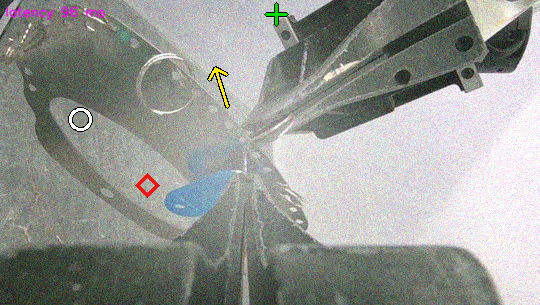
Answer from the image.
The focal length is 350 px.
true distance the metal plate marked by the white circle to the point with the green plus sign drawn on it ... 52 cm
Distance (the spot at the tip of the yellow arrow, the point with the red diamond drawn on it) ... 48 cm
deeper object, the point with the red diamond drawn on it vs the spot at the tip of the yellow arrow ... The spot at the tip of the yellow arrow
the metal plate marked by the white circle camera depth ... 52 cm
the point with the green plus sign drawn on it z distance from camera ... 83 cm
